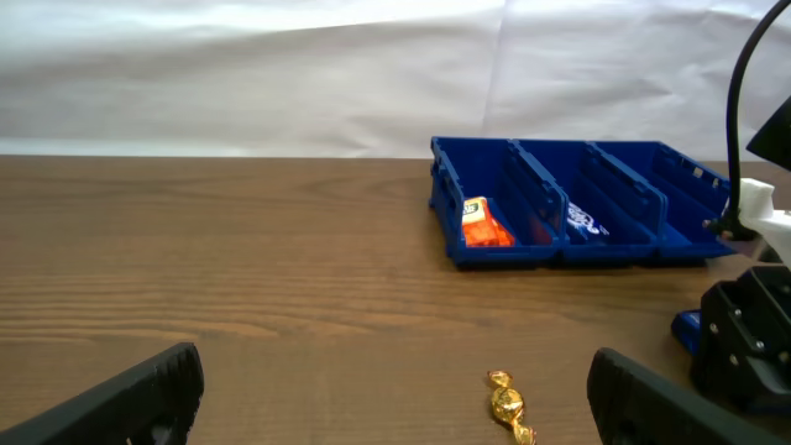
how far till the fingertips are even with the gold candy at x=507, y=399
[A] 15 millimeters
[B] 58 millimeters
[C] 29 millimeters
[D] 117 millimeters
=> D
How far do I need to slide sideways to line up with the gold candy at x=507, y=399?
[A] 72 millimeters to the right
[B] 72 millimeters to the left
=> A
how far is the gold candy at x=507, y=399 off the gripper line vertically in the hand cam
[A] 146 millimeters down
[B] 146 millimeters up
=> A
